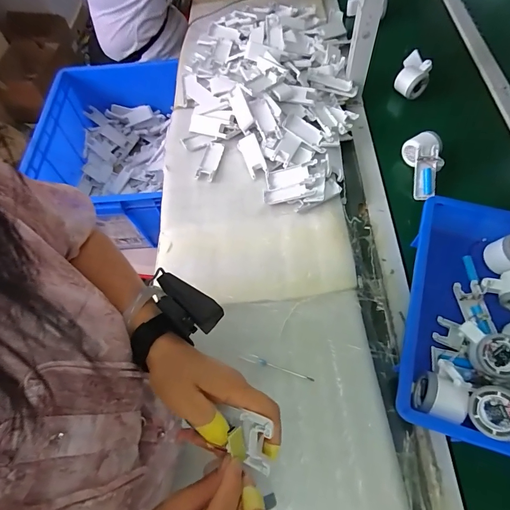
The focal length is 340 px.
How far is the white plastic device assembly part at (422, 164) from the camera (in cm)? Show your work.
Edge pixels: (417, 134), (433, 196)
Actual span ≈ 12.7 cm
Span in the image = sqrt((433 - 417)^2 + (196 - 134)^2) = 64 px
Depth = focal length * actual span / span in the image = 340 * 12.7 / 64 = 67.5 cm
